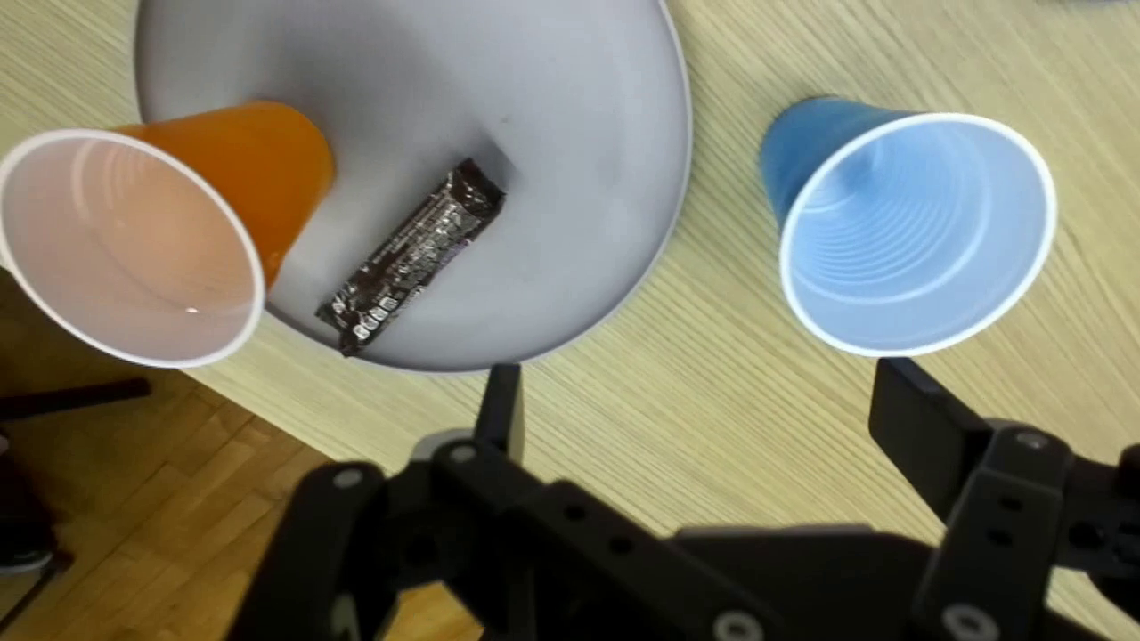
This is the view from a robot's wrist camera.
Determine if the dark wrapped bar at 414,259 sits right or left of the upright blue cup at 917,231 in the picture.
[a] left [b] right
[a] left
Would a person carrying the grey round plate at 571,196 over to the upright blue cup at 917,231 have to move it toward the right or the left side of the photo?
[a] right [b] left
[a] right
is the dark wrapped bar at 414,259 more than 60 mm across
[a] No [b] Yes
[a] No
